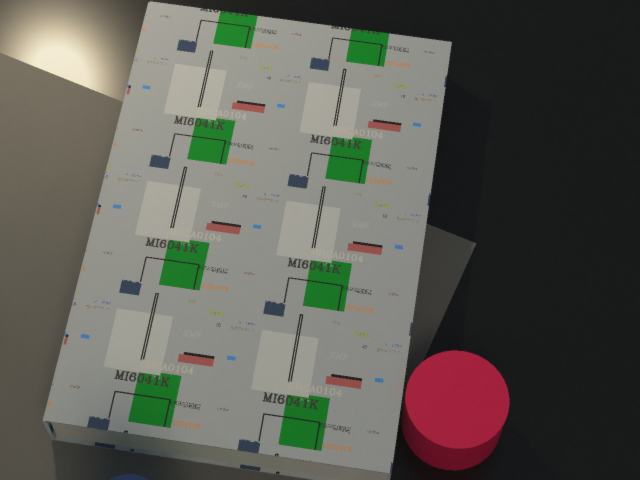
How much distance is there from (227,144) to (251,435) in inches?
6.32

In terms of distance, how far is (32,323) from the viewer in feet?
2.503

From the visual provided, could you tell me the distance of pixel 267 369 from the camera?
72.2cm

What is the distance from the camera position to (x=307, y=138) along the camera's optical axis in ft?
2.558

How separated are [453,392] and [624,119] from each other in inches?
8.08

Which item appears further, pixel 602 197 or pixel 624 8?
pixel 624 8

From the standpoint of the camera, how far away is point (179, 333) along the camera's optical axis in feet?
2.394

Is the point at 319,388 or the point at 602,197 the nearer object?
the point at 319,388

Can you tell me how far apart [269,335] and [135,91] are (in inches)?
6.25

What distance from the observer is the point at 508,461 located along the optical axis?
0.733 m

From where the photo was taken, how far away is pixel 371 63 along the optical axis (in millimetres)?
801

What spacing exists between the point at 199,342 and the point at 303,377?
0.178 ft

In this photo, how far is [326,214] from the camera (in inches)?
29.91

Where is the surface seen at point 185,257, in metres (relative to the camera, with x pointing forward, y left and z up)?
(0.748, 0.068, -0.009)

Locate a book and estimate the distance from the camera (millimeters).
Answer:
(256,247), 751 millimeters

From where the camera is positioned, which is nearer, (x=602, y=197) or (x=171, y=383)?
(x=171, y=383)

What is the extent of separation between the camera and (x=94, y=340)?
72.8cm

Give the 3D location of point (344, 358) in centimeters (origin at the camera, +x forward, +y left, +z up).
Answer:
(72.5, -1.2, -5.8)
